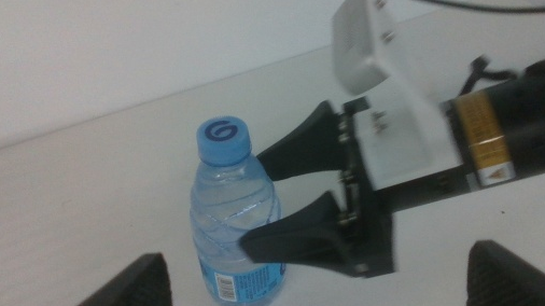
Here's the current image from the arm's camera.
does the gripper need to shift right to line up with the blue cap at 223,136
No.
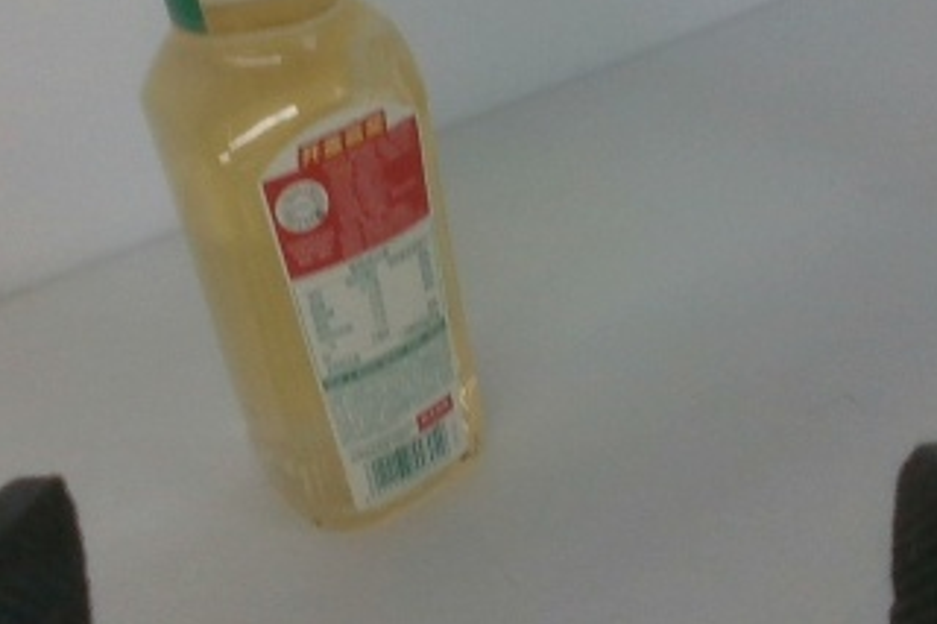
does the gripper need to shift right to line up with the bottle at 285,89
No.
